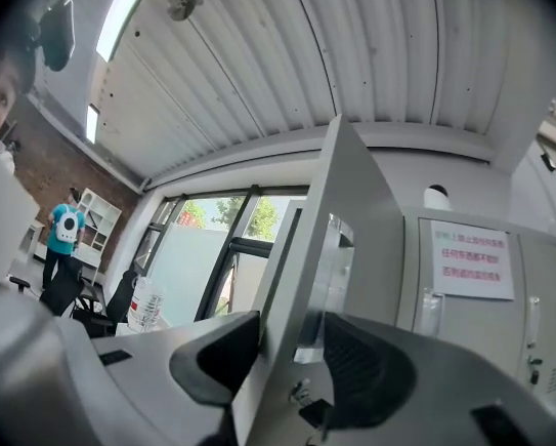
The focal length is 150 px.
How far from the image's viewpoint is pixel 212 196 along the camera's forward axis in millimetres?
2192

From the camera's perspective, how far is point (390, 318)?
17.5cm

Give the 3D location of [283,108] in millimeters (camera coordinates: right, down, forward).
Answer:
(29, -981, 1177)

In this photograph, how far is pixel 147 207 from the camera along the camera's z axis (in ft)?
9.248

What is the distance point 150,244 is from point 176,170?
1.633 meters

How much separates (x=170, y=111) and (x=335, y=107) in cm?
176.1

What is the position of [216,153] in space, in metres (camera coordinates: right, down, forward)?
(-0.771, -0.875, 1.825)

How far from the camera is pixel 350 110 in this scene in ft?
3.232

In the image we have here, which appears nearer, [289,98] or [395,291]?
[395,291]

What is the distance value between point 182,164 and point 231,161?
1327 millimetres

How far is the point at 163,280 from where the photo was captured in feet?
6.155

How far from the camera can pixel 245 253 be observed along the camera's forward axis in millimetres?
1487

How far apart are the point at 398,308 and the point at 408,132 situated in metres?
1.180

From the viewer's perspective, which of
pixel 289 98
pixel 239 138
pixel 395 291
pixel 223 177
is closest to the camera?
pixel 395 291

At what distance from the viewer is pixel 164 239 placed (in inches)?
92.07

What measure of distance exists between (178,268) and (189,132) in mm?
1717

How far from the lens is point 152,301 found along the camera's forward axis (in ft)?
3.078

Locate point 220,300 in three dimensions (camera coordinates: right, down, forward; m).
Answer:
(-0.564, 0.740, 1.351)

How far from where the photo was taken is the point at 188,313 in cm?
139.8

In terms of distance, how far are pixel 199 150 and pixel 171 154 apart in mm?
696

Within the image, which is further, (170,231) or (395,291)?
(170,231)

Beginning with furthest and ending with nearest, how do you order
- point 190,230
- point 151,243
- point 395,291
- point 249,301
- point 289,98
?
1. point 151,243
2. point 190,230
3. point 249,301
4. point 289,98
5. point 395,291

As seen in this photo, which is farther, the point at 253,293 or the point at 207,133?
the point at 207,133
